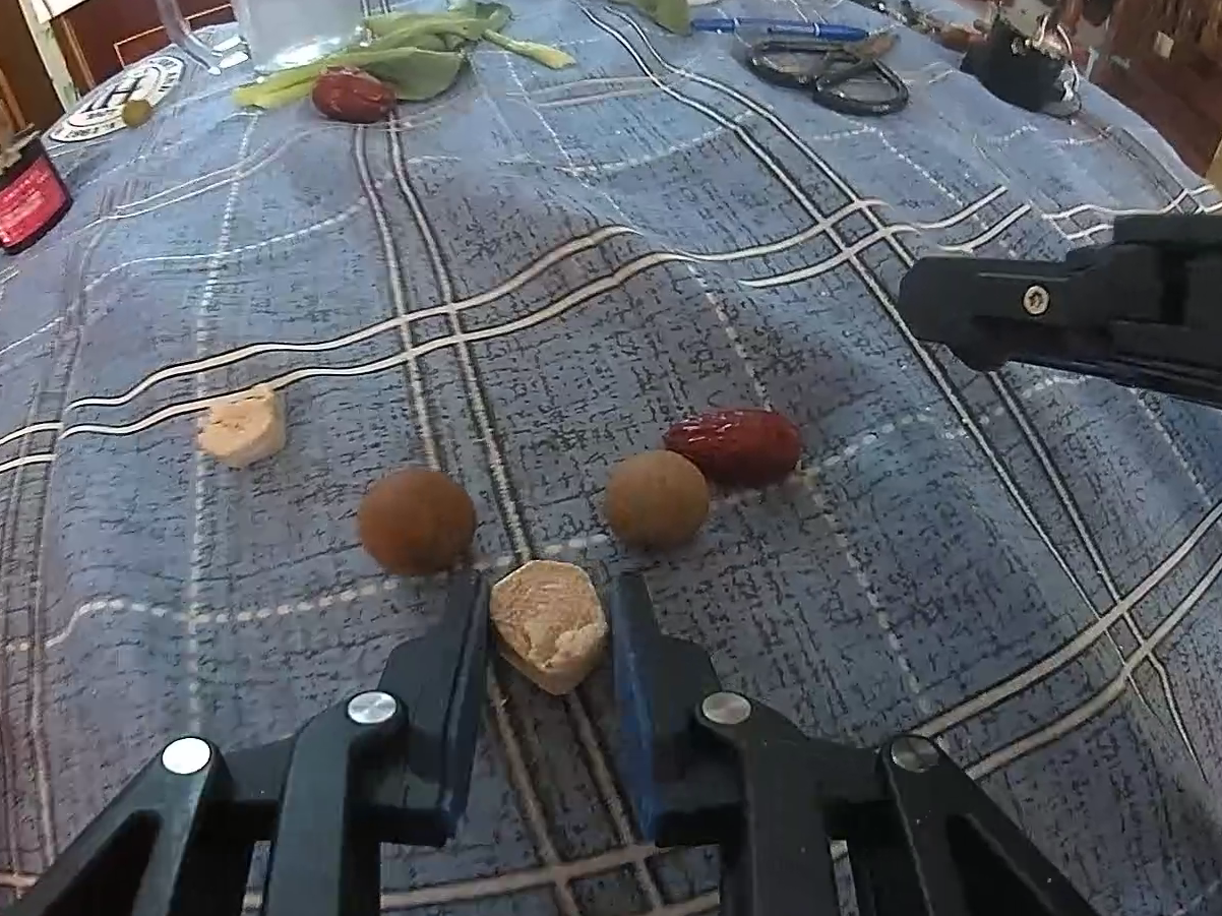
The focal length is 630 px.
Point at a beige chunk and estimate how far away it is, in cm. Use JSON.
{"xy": [549, 635], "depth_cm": 11.4}
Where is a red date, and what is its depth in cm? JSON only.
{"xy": [733, 442], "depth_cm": 13.8}
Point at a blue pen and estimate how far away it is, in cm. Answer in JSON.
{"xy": [778, 27], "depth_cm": 32.8}
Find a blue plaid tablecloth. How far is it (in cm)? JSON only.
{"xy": [860, 655], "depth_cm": 11.8}
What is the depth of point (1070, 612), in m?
0.112
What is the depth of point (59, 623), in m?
0.129
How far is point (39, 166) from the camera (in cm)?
24.9
